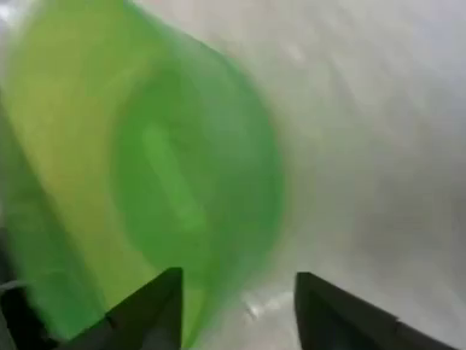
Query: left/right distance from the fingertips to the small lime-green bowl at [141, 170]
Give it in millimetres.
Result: My estimate is 38 mm left.
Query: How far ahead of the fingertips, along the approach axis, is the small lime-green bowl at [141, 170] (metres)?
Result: Something like 0.076 m.
